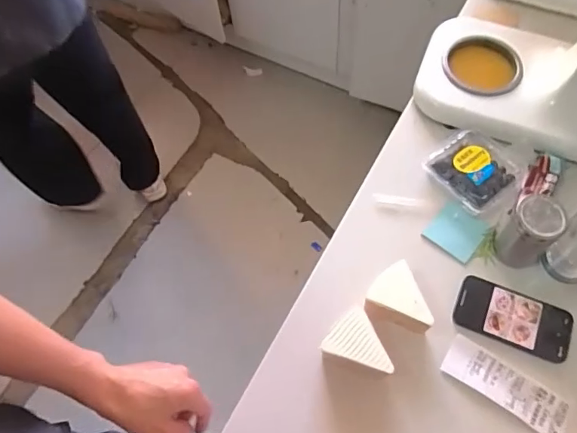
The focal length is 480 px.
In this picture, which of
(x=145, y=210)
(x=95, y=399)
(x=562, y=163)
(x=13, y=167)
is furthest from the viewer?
(x=145, y=210)

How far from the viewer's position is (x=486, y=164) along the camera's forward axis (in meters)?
0.695

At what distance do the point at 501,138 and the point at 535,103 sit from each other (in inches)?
2.81

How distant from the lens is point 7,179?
1.486 metres

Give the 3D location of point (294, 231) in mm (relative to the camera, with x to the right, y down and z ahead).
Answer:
(22, 50, 1581)

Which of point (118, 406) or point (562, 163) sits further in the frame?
point (562, 163)

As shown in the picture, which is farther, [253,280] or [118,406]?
[253,280]

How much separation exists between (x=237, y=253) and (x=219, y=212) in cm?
15.7

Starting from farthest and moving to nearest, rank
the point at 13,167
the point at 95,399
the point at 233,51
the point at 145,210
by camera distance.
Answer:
the point at 233,51 → the point at 145,210 → the point at 13,167 → the point at 95,399

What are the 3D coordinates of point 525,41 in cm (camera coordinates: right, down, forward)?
(42.6, -31.4, 83.3)

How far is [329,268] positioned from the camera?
68.5 centimetres

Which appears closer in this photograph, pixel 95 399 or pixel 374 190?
pixel 95 399

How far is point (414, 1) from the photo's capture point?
51.91 inches

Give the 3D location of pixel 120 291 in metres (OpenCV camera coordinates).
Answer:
(-0.524, 0.235, 1.556)

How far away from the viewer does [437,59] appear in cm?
80.5

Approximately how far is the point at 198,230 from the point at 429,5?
0.983 m

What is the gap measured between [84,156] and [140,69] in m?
0.496

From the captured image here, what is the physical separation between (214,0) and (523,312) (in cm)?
153.9

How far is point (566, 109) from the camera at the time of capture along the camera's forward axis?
0.701 metres

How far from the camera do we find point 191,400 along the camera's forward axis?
0.529 m

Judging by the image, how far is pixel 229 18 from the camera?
5.960 feet

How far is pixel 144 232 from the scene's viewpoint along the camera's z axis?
1609 millimetres

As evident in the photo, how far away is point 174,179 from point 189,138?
16.8cm
